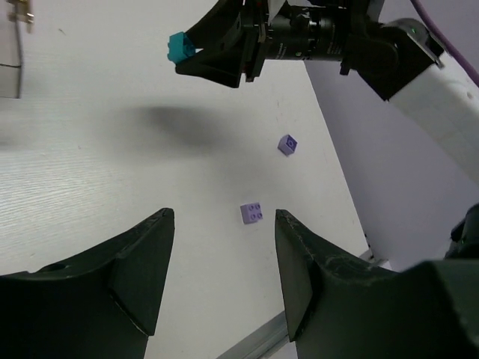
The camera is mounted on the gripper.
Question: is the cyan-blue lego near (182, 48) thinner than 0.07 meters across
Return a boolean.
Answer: True

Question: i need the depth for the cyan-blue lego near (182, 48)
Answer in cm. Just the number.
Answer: 34.2

